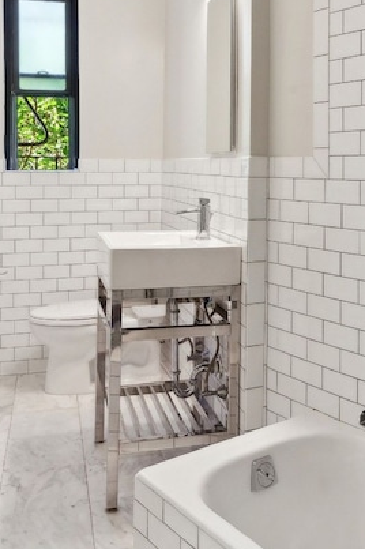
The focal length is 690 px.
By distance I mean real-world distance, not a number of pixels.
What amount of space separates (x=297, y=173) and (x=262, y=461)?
1.03 metres

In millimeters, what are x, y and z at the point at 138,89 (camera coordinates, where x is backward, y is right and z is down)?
(-4350, -282, -1198)

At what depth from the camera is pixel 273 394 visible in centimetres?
279

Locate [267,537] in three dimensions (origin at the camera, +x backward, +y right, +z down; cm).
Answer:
(-217, 26, 78)

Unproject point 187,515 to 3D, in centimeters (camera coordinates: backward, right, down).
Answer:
(-184, 2, 60)

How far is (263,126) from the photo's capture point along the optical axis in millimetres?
2698

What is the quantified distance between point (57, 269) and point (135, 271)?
1.79 m

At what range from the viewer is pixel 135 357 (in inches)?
165

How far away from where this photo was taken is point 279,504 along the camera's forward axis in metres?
2.21

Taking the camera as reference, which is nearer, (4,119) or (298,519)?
(298,519)

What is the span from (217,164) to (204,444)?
4.07ft

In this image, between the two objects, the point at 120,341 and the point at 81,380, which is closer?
the point at 120,341

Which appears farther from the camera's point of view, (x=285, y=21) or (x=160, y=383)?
(x=160, y=383)

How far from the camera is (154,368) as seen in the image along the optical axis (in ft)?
14.0

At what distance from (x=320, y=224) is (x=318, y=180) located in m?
0.16

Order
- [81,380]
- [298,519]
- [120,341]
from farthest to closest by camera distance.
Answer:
[81,380], [120,341], [298,519]

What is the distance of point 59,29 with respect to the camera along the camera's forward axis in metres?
4.37

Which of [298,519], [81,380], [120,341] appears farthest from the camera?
[81,380]

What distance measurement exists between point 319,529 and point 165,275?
1043mm

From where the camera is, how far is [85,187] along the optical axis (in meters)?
4.34

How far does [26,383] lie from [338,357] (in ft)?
7.74

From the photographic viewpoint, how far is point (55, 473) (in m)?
3.03

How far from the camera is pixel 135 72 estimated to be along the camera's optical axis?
4.33 meters
